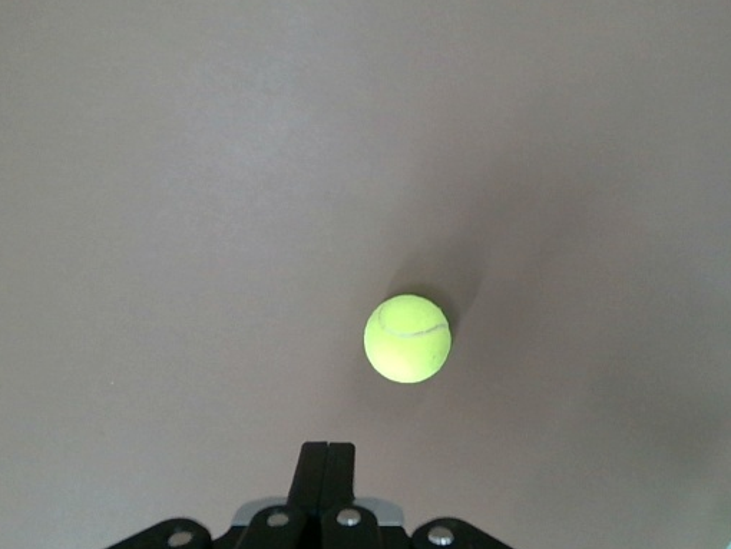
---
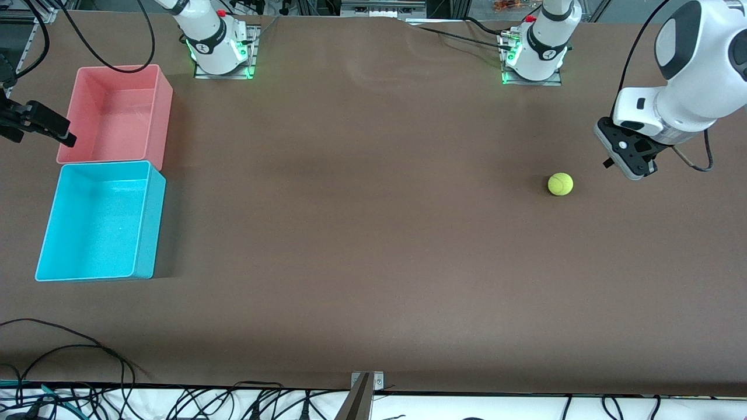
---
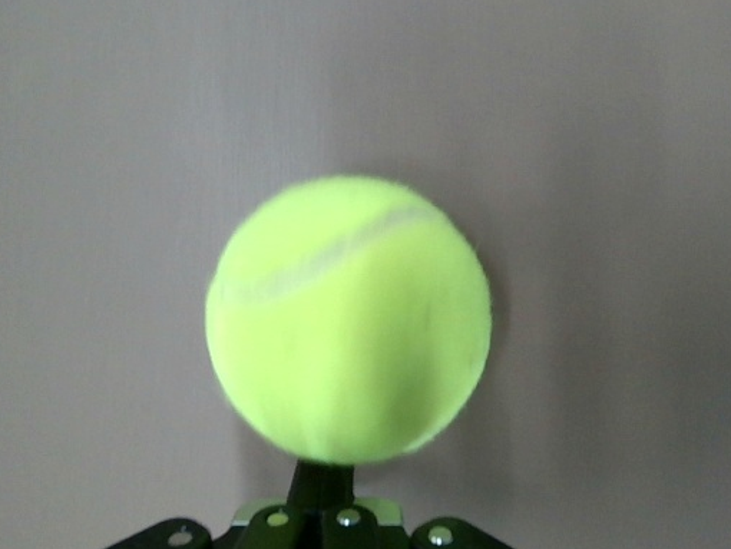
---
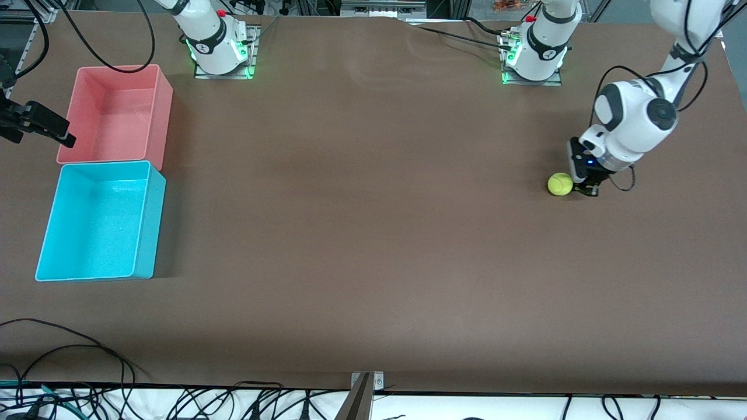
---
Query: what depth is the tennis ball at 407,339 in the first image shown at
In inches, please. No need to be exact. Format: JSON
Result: {"result_in": 16}
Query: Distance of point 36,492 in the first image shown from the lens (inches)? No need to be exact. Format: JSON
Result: {"result_in": 19}
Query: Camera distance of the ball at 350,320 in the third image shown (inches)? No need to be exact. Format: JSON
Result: {"result_in": 5}
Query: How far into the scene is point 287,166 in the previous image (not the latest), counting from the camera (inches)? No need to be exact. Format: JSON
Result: {"result_in": 6}
